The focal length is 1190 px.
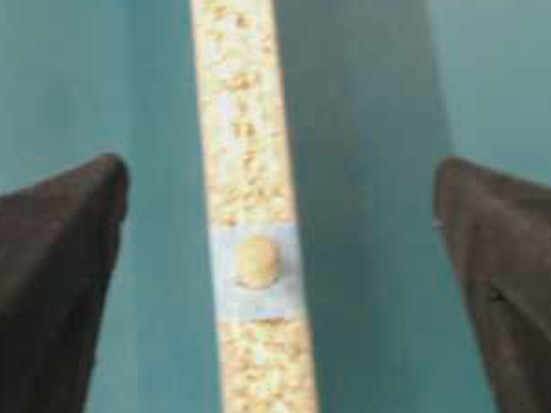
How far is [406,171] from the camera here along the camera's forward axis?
10.61 inches

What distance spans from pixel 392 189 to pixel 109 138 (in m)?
0.066

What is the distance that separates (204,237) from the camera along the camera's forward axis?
0.267 meters

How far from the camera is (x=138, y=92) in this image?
28.2 centimetres

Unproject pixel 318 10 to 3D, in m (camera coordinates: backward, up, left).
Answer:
(-0.290, 0.048, -0.011)

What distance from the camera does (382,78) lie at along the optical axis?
11.04 inches

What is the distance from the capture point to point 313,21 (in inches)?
11.37

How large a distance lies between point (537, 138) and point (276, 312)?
0.314 feet

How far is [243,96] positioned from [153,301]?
61 mm

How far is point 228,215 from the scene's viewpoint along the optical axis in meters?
0.211

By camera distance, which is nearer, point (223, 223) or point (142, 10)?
point (223, 223)

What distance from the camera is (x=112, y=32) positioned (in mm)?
289

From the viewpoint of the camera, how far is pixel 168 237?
10.50 inches

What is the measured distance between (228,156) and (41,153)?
76mm

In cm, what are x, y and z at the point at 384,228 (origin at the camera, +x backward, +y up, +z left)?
(-26.4, -0.5, -2.4)

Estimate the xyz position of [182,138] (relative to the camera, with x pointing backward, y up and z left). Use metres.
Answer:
(-0.277, 0.016, 0.022)

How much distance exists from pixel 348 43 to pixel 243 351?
0.356ft

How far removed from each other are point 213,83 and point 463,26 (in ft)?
0.286

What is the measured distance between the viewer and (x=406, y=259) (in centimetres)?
26.1
